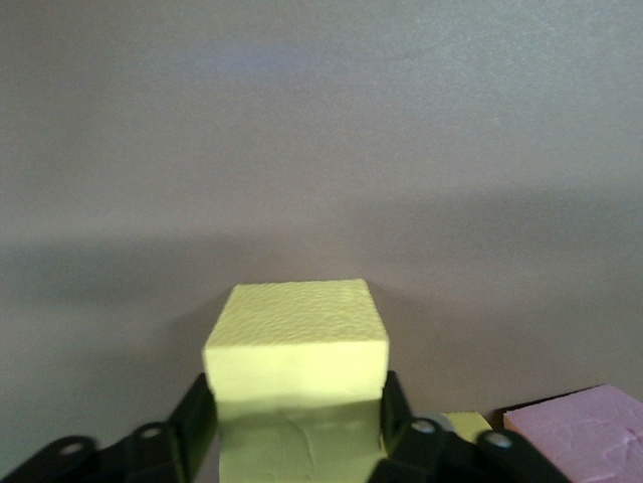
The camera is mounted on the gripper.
I want to know how far the pink block is from the camera. Use centimetres.
approximately 17.5 centimetres
Compute the x-y correction (end-effector frame, no approach) needed to point the gripper at the pink block. Use centimetres.
right by 13.1 centimetres, down by 2.7 centimetres
